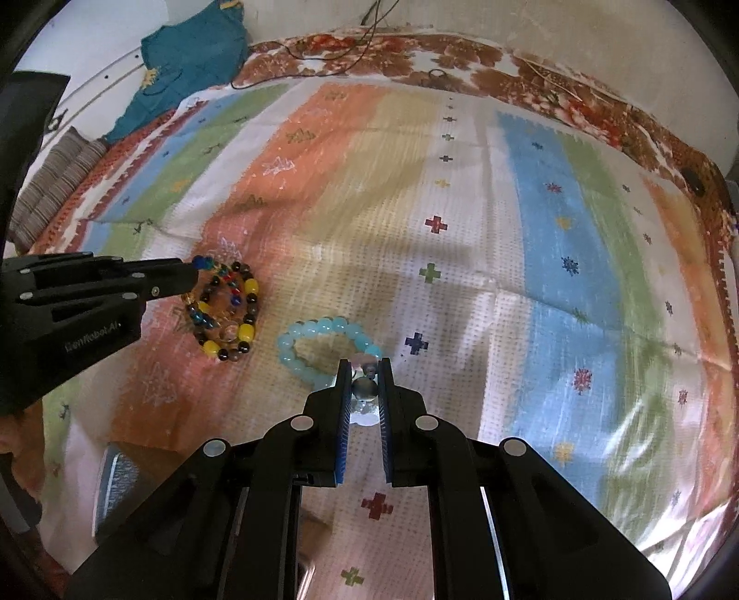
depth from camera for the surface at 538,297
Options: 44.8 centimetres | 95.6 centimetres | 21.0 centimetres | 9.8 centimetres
21.0 centimetres

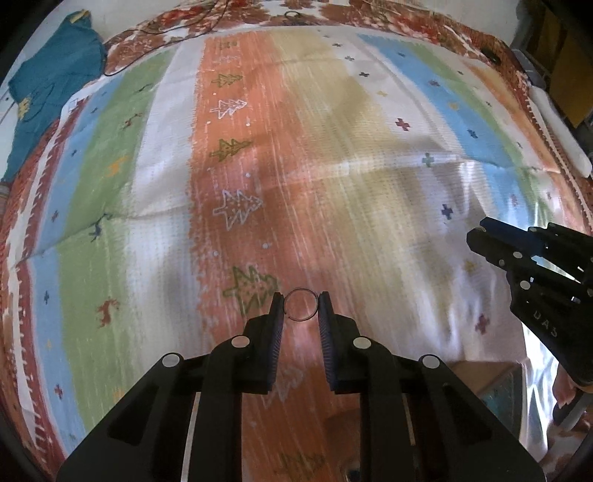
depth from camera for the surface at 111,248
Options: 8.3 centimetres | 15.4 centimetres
15.4 centimetres

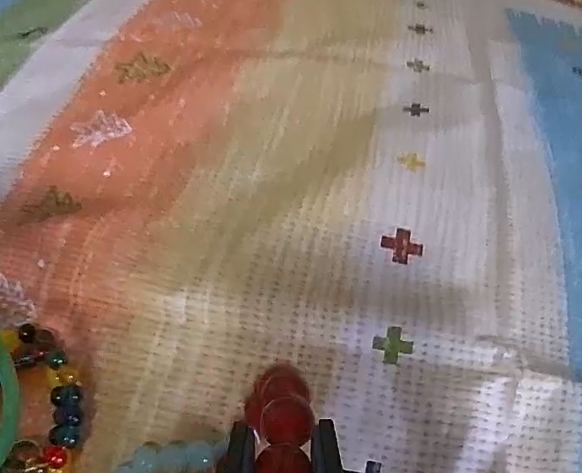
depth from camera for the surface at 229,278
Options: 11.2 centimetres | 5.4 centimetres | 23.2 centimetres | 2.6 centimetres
23.2 centimetres

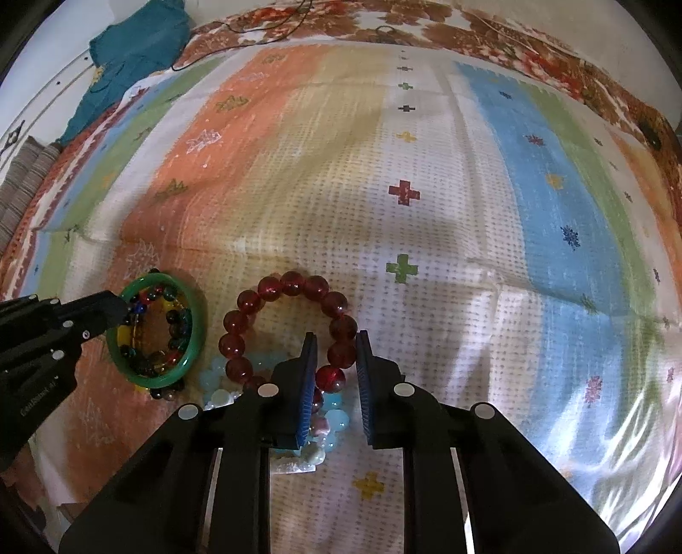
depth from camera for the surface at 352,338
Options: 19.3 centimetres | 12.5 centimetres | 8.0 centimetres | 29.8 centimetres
12.5 centimetres

